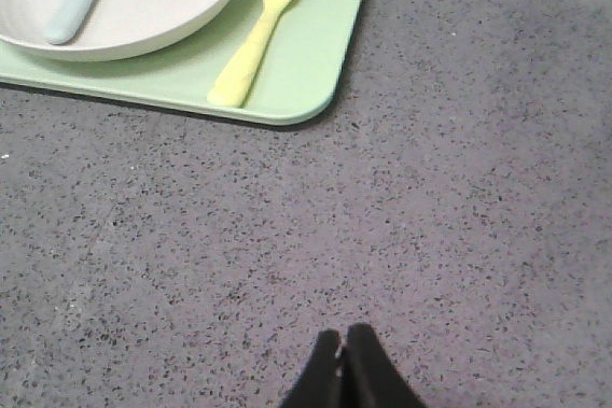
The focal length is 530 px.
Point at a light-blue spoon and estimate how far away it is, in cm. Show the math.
Location: (66, 23)
Endpoints: (63, 0), (86, 15)
Apparent size = √((86 − 63)² + (15 − 0)²) = 27 px
True size ≈ 2.0 cm
Distance = focal length × true size / apparent size = 530 × 2.0 / 27 = 39.3 cm
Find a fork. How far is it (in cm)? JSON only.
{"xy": [233, 82], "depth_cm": 34.5}
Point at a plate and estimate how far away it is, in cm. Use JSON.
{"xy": [140, 15], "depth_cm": 38.6}
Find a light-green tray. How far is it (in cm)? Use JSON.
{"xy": [174, 79], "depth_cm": 35.1}
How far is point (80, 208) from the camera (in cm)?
29.8
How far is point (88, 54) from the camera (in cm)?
33.2
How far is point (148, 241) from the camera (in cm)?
28.7
